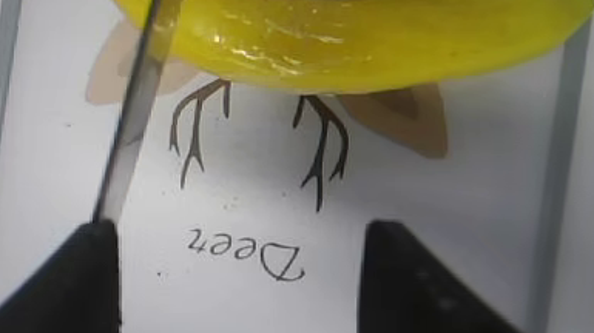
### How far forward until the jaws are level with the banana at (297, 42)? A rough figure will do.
Looks like 14 centimeters.

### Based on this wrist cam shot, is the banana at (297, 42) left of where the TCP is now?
nope

